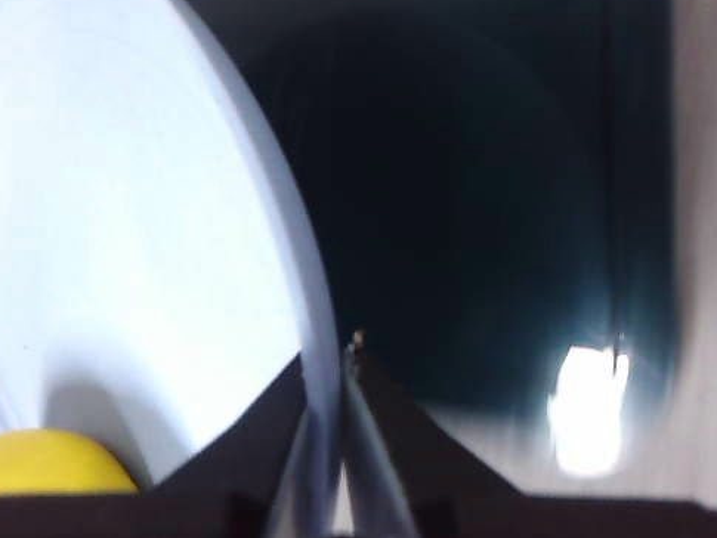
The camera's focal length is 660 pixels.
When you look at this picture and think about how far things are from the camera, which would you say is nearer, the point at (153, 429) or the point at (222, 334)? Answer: the point at (222, 334)
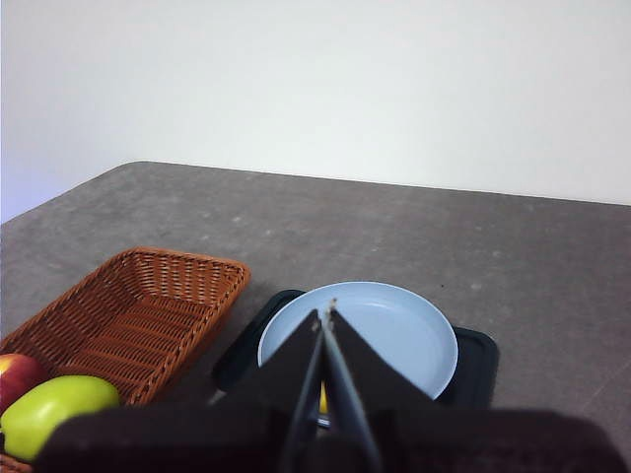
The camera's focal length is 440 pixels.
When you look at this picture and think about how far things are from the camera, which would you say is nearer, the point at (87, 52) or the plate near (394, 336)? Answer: the plate near (394, 336)
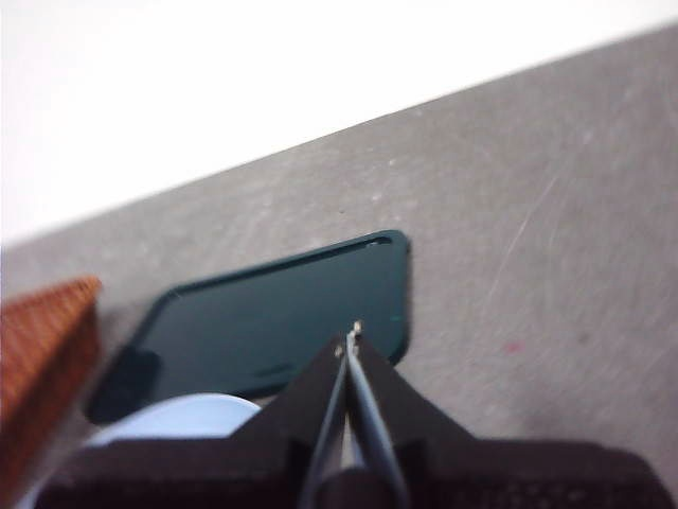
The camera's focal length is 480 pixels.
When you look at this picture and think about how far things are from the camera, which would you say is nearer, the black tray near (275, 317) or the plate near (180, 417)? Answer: the plate
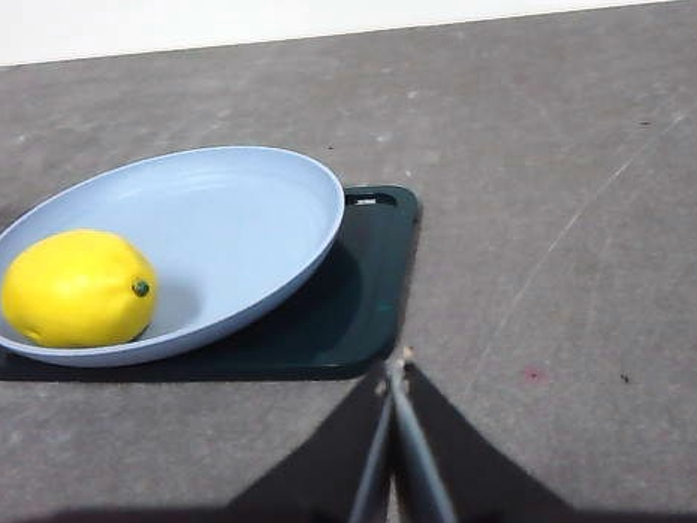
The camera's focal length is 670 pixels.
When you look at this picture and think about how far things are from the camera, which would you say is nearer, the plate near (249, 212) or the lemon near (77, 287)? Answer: the lemon
